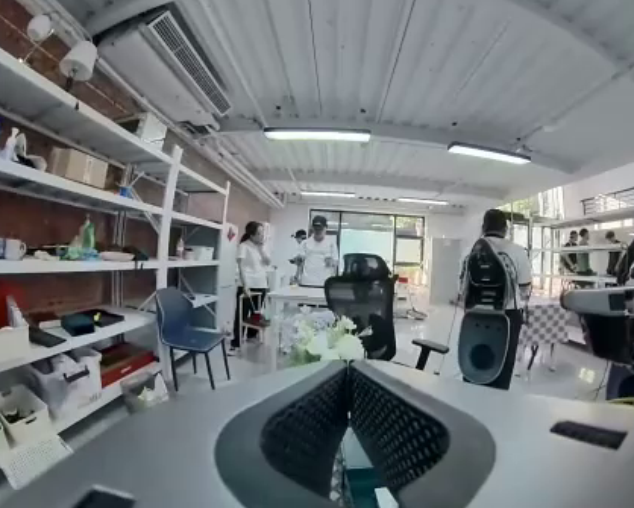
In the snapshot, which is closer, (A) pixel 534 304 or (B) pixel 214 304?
(A) pixel 534 304

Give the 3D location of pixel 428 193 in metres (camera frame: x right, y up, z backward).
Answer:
(2.254, 1.252, -4.220)

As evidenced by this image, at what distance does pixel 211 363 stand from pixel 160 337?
0.744 metres

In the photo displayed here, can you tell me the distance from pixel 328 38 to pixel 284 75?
618 mm

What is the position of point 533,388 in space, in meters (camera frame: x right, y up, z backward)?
(1.915, -1.278, -1.360)

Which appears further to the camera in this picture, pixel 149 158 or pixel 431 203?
pixel 431 203

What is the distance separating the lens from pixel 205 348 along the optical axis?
157.3 centimetres

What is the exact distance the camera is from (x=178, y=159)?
1721 mm

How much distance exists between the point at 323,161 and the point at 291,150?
620 millimetres

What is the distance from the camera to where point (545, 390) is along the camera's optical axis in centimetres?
128.1

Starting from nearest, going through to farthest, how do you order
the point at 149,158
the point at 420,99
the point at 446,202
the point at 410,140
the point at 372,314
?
1. the point at 372,314
2. the point at 149,158
3. the point at 420,99
4. the point at 410,140
5. the point at 446,202

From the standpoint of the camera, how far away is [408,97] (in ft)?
6.457

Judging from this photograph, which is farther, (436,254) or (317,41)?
(436,254)

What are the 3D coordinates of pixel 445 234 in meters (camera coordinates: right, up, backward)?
(2.820, 0.434, -4.548)

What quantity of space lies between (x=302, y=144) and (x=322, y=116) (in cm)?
87.3

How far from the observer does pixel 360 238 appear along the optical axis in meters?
4.743

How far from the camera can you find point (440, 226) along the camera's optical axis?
455.5cm

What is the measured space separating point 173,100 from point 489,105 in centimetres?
319.4

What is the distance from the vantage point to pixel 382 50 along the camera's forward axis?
1.444 meters

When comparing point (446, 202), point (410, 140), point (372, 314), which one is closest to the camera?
point (372, 314)

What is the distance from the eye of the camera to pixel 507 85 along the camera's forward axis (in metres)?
1.389

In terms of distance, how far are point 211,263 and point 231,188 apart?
1998 millimetres

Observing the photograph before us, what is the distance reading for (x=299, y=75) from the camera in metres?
1.867
